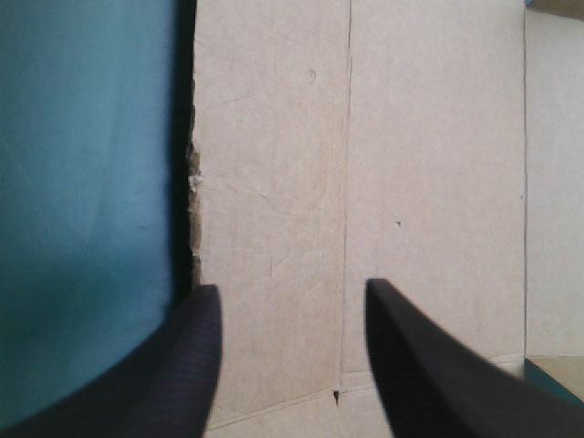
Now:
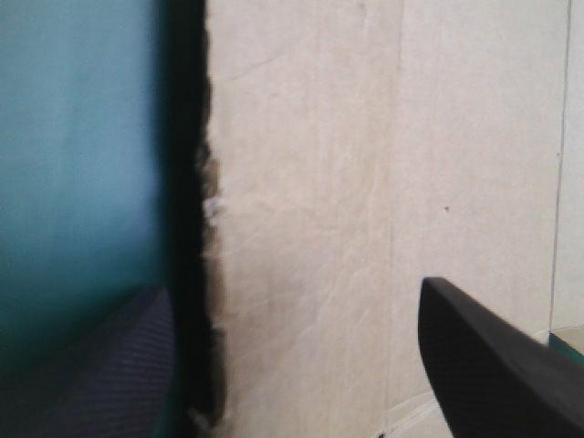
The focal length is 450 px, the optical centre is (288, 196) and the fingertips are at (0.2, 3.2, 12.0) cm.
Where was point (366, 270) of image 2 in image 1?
[318, 252]
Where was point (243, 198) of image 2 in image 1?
[215, 179]
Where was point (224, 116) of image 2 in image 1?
[203, 128]
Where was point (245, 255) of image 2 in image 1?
[216, 215]
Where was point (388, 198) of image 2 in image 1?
[341, 205]
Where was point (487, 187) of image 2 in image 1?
[440, 213]
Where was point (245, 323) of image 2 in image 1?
[215, 259]
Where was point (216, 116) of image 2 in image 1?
[198, 128]
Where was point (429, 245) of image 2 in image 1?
[382, 249]
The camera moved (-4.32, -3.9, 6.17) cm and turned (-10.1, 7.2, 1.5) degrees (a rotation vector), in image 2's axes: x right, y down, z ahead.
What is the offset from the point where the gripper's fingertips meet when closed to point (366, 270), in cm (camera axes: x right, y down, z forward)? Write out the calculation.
Same point in image 1: (318, 252)
Lens distortion: small
Without the rotation = (318, 252) rotated by (10.1, -7.2, -1.5) degrees = (262, 172)
Shift in x = 262 − 366 = -104 px
Pixels from centre = 262 − 288 = -26 px
Depth = (focal length × move right − pixels from centre × move ahead) ÷ shift = (450 × (-4.32) − (-26) × 6.17) ÷ (-104) = (-1944 − (-160.42)) ÷ (-104) = -1783.58 ÷ (-104) = 17.1 cm
Right of the camera = (x − centre x) × depth ÷ focal length = (366 − 288) × 17.1 ÷ 450 = 3.0 cm
Down from the camera = (y − centre y) × depth ÷ focal length = (270 − 196) × 17.1 ÷ 450 = 2.8 cm
Offset = (right, down, depth) − fingertips = (3.0, 2.8, 17.1) − (0.2, 3.2, 12.0) = (2.8, -0.4, 5.1) cm
Is that point where the fingertips would close? no
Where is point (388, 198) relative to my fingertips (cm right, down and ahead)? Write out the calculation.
Same point in image 1: (341, 205)
Lens distortion: small
Without the rotation = (341, 205) rotated by (10.1, -7.2, -1.5) degrees = (284, 125)
Shift in x = 284 − 388 = -104 px
Pixels from centre = 284 − 288 = -4 px
Depth = (focal length × move right − pixels from centre × move ahead) ÷ shift = (450 × (-4.32) − (-4) × 6.17) ÷ (-104) = (-1944 − (-24.68)) ÷ (-104) = -1919.32 ÷ (-104) = 18.5 cm
Right of the camera = (x − centre x) × depth ÷ focal length = (388 − 288) × 18.5 ÷ 450 = 4.1 cm
Down from the camera = (y − centre y) × depth ÷ focal length = (198 − 196) × 18.5 ÷ 450 = 0.1 cm
Offset = (right, down, depth) − fingertips = (4.1, 0.1, 18.5) − (0.2, 3.2, 12.0) = (3.9, -3.1, 6.5) cm
Is that point where the fingertips would close? no
